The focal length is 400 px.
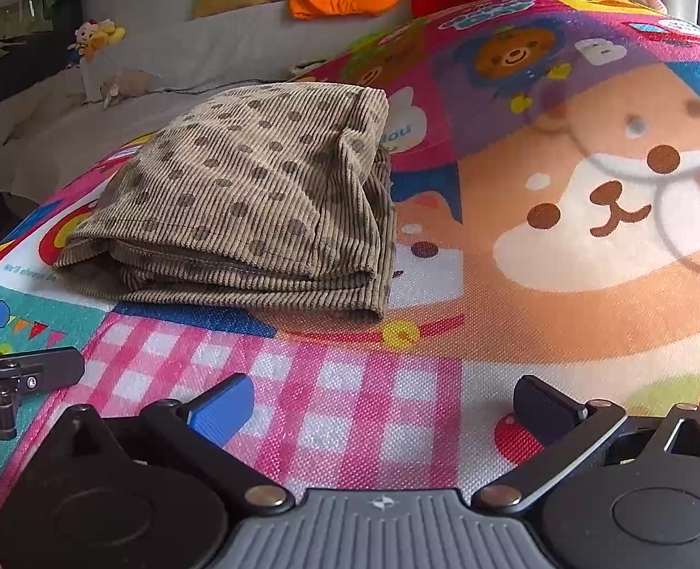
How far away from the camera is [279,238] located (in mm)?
200

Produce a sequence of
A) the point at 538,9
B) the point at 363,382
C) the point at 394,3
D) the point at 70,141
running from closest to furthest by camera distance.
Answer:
1. the point at 363,382
2. the point at 538,9
3. the point at 394,3
4. the point at 70,141

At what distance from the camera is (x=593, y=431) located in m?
0.07

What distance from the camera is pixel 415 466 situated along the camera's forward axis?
125 mm

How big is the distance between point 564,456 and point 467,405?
0.266ft

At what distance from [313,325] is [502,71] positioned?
283mm

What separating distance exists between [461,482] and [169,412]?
0.09 metres

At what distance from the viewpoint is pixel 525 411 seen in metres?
0.12

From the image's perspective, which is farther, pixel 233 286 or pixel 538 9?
pixel 538 9

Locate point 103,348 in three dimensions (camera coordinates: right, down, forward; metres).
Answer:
(-0.128, 0.032, 0.177)

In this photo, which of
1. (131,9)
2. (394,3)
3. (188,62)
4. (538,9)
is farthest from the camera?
(131,9)

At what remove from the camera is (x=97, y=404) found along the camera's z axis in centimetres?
14.9

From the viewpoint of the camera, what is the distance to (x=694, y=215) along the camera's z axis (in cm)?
14.6

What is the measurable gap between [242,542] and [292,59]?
1181 mm

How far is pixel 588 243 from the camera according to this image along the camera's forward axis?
0.615 ft

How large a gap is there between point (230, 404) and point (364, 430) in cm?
5.0

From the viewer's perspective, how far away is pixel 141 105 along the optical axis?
1065 mm

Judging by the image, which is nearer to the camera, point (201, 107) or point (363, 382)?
point (363, 382)

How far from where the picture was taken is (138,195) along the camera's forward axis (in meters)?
0.21

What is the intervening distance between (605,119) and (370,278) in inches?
7.58

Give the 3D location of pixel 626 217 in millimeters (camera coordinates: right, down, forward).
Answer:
(149, -37, 177)

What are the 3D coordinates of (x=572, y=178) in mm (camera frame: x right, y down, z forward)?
(138, -67, 215)

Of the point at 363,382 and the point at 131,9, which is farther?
the point at 131,9
